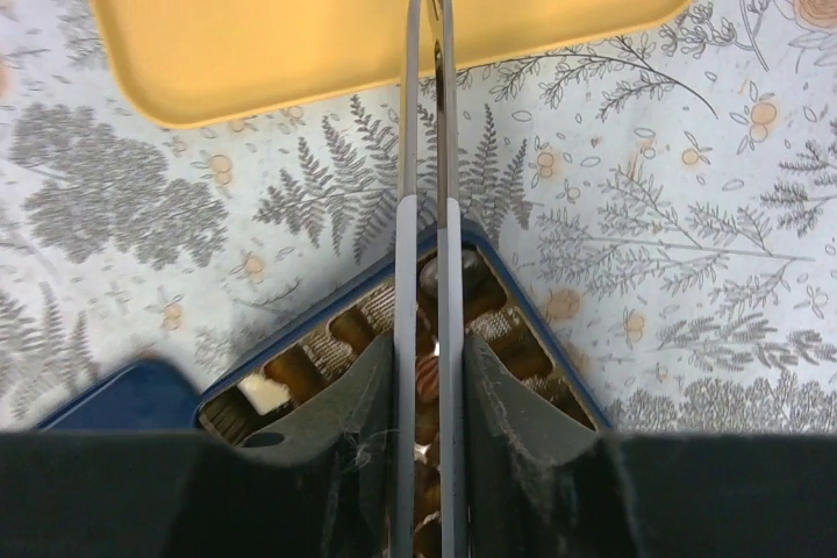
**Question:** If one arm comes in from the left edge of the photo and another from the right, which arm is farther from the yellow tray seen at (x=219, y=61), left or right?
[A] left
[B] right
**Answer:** [B]

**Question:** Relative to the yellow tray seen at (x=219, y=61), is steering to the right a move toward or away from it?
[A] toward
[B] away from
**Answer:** [B]

